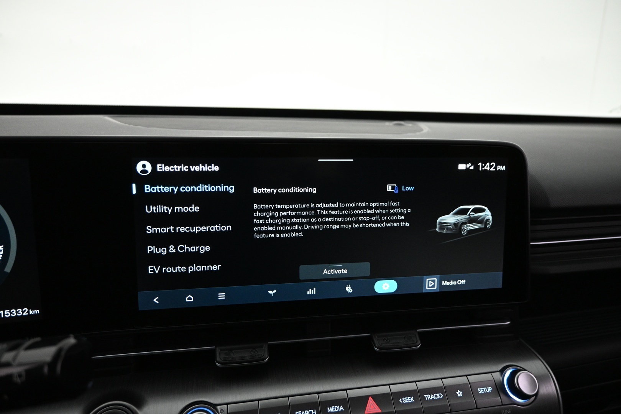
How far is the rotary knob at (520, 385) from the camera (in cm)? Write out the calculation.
Endpoints: (502, 383), (537, 383)
Physical size ≈ 2.7 cm
Apparent size = 537 - 502 = 35 px
Focal length ≈ 410 px
Depth = focal length * physical size / apparent size = 410 * 2.7 / 35 = 31.6 cm
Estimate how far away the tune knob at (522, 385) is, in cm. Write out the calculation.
Endpoints: (519, 367), (519, 403)
Physical size ≈ 2.8 cm
Apparent size = 403 - 367 = 36 px
Depth = focal length * physical size / apparent size = 410 * 2.8 / 36 = 31.9 cm
